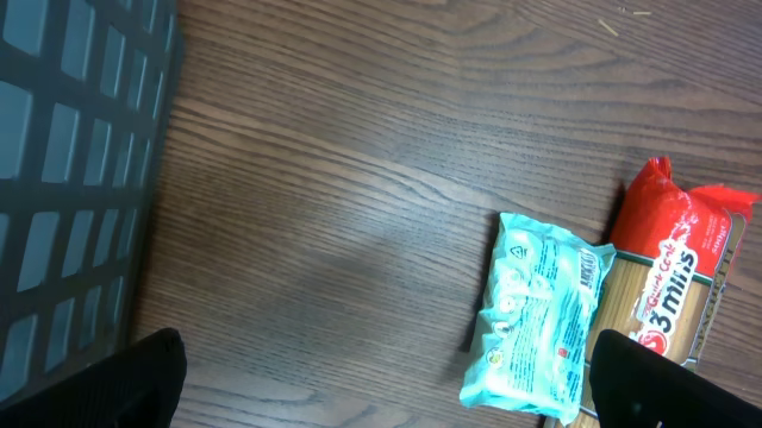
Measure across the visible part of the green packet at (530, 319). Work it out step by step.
True size ≈ 6.8 cm
Edges: (483, 308), (587, 332)
Size in the image = sqrt((587 - 483)^2 + (332 - 308)^2) = 107 px
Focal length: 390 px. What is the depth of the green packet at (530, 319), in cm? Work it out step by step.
Depth = focal length * true size / size in the image = 390 * 6.8 / 107 = 24.8 cm
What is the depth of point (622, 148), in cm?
28.0
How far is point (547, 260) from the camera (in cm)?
25.1
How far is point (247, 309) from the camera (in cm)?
25.7
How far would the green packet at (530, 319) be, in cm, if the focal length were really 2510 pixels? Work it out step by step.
Depth = focal length * true size / size in the image = 2510 * 6.8 / 107 = 159.5 cm
